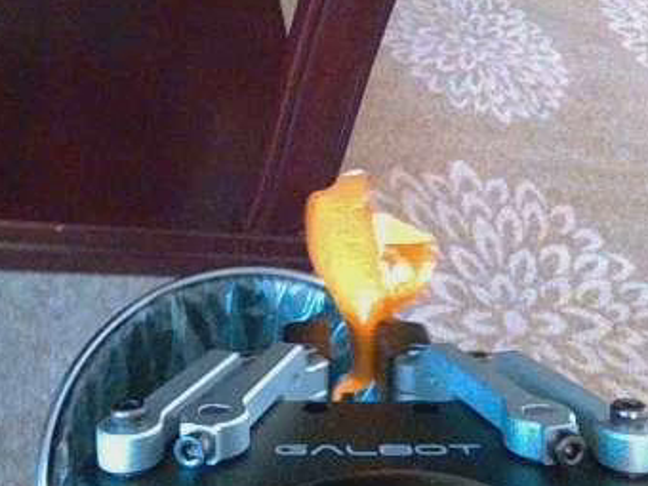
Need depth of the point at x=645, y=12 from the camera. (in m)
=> 1.375 m
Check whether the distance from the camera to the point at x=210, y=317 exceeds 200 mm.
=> yes
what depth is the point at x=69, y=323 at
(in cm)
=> 66.3 cm
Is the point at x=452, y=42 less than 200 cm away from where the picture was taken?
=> yes
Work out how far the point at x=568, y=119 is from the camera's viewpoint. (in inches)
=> 42.9 in
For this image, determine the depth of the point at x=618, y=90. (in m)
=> 1.179 m
